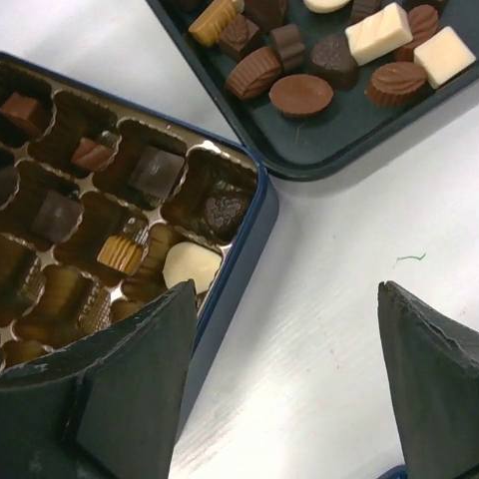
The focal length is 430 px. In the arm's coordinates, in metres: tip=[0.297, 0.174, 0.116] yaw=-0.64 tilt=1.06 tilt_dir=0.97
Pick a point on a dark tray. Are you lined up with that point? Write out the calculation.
Dark tray: pixel (308, 147)
Spot straight below the gripper: (300, 301)
Gap right in the image: about 0.006 m
Gap up in the image: about 0.094 m
Image right, in the arm's axes = (cos(yaw), sin(yaw)) = (cos(-0.64), sin(-0.64)) = (0.802, -0.597)
Image up, in the arm's axes = (-sin(yaw), cos(yaw)) = (0.597, 0.802)
Move = gap right * image right + gap up * image up = 0.006 * (0.802, -0.597) + 0.094 * (0.597, 0.802) = (0.061, 0.072) m
New position = tip + move = (0.297, 0.174) + (0.061, 0.072) = (0.358, 0.246) m
Distance to move = sqrt(0.061^2 + 0.072^2) = 0.094 m
Lined up (within 0.02 m)? 0.094 >= 0.02, so no
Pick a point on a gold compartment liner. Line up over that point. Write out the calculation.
Gold compartment liner: pixel (20, 293)
Spot straight below the gripper: (300, 301)
Gap right in the image: about -0.163 m
Gap up in the image: about 0.003 m
Image right, in the arm's axes = (cos(yaw), sin(yaw)) = (cos(-0.64), sin(-0.64)) = (0.802, -0.597)
Image up, in the arm's axes = (-sin(yaw), cos(yaw)) = (0.597, 0.802)
Move = gap right * image right + gap up * image up = -0.163 * (0.802, -0.597) + 0.003 * (0.597, 0.802) = (-0.129, 0.100) m
New position = tip + move = (0.297, 0.174) + (-0.129, 0.100) = (0.168, 0.274) m
Distance to move = sqrt((-0.129)^2 + 0.100^2) = 0.163 m
Lined up before the move (within 0.02 m)? 0.163 >= 0.02, so no
